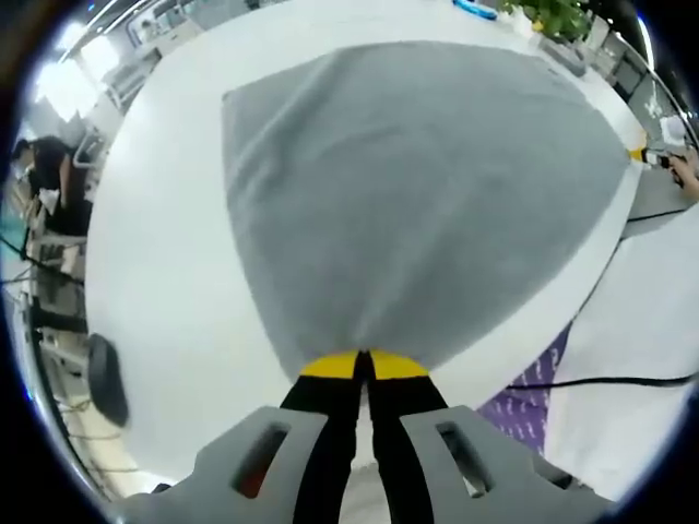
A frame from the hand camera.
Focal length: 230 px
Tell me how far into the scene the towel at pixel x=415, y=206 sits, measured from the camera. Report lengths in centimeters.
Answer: 15.8cm
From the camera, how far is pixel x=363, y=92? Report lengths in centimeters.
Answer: 19.9cm
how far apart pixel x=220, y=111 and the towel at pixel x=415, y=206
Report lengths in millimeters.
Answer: 257mm
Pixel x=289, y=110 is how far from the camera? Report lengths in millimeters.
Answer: 194mm
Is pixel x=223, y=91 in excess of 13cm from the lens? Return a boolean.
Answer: True
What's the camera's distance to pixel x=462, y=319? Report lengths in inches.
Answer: 5.3in
